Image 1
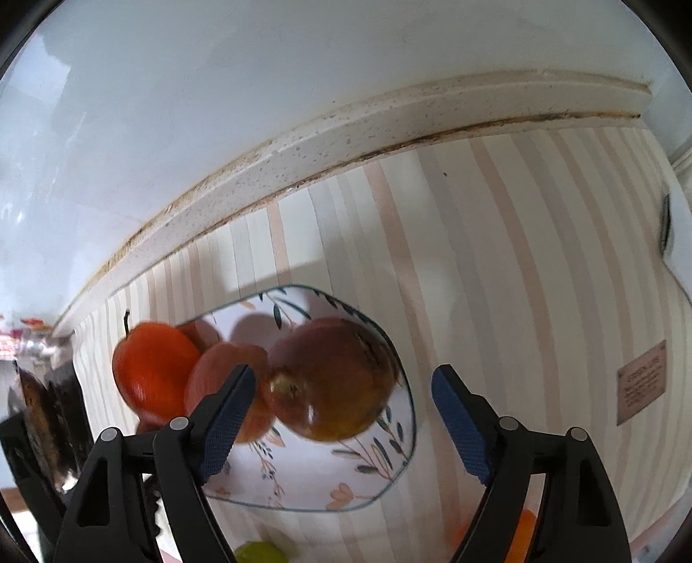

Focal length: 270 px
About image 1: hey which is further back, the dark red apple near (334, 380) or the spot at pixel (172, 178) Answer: the spot at pixel (172, 178)
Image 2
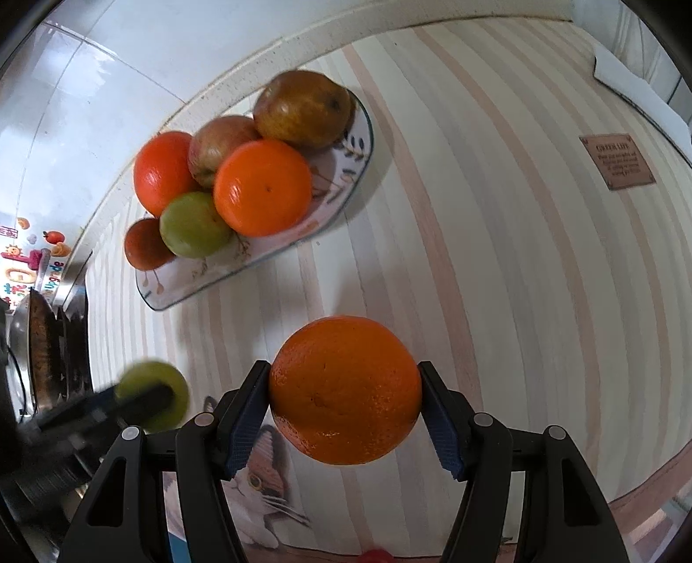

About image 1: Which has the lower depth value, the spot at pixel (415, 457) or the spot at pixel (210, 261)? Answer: the spot at pixel (415, 457)
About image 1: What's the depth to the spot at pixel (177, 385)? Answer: ~0.15 metres
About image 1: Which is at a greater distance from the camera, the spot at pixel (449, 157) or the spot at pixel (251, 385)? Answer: the spot at pixel (449, 157)
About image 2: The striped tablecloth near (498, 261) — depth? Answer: ~0.14 metres
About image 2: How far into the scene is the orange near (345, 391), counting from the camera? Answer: ~0.08 metres
